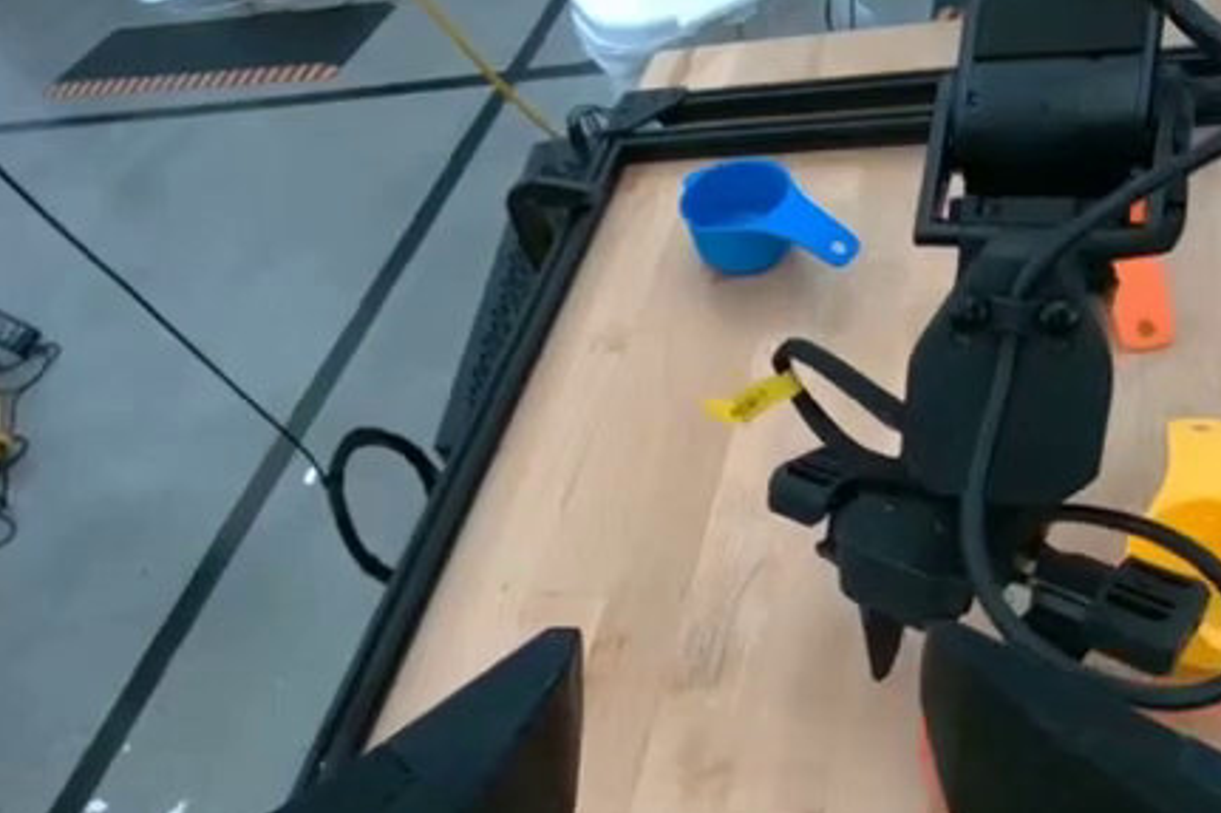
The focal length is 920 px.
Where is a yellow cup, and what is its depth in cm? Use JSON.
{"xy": [1216, 505], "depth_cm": 40.4}
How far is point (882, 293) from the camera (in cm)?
62.5
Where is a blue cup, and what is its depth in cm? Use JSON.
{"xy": [749, 213], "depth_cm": 66.4}
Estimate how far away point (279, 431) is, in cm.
215.1
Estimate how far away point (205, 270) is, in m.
2.640
